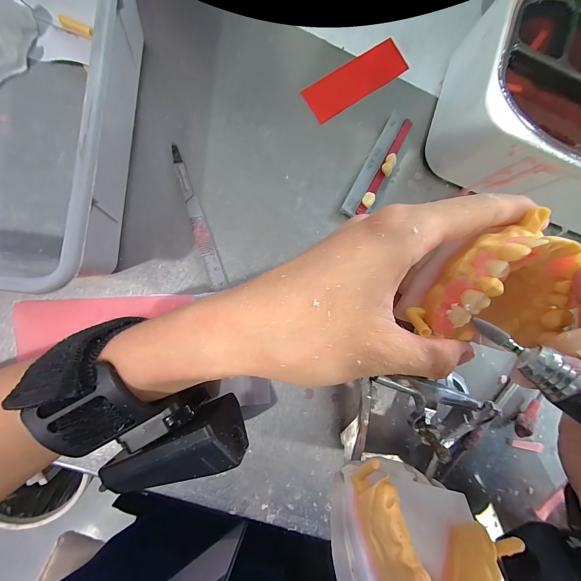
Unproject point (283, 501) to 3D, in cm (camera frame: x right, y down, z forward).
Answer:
(-0.5, 14.2, 17.6)

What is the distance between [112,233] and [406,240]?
15.3cm

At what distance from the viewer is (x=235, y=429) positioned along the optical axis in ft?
0.45

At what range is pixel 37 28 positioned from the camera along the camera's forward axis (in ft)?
0.50

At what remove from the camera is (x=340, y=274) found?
3.93 inches

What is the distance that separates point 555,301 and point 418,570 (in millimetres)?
123

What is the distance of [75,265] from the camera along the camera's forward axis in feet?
0.34

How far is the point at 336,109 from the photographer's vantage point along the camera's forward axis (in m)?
0.18

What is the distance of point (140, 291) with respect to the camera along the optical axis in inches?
6.40

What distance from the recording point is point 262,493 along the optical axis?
17.5 centimetres

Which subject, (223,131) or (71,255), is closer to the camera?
(71,255)

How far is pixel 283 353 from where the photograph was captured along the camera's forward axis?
97 mm

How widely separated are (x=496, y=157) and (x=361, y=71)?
0.11 metres

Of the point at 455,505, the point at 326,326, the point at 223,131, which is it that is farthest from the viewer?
the point at 223,131

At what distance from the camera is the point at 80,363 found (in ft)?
0.30

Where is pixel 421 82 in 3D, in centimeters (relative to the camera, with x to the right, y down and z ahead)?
(9.7, -15.5, 19.5)

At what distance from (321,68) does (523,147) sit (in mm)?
138

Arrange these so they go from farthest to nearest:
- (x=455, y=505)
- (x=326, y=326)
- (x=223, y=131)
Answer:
1. (x=223, y=131)
2. (x=455, y=505)
3. (x=326, y=326)

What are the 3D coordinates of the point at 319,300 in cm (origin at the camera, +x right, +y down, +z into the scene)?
(1.1, 0.4, 9.9)

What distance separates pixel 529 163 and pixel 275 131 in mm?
156

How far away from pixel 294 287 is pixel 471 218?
0.08 metres

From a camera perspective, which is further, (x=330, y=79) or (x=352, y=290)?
(x=330, y=79)

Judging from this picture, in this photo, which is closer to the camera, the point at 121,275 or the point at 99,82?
the point at 99,82
